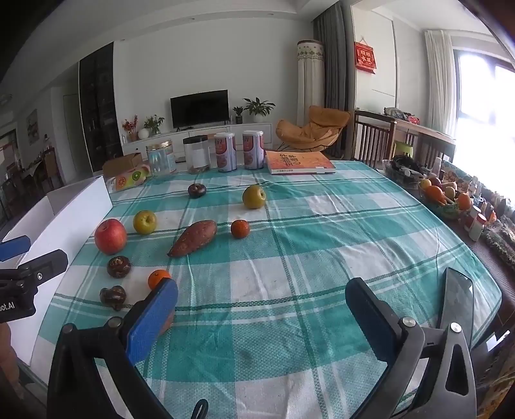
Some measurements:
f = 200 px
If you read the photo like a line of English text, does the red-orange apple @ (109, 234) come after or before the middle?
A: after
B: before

B

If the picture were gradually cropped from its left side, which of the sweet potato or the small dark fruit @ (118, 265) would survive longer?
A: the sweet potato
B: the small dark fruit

A

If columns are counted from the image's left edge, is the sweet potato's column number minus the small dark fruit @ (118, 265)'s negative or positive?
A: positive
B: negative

A

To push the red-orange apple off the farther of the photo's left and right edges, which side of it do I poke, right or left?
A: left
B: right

A

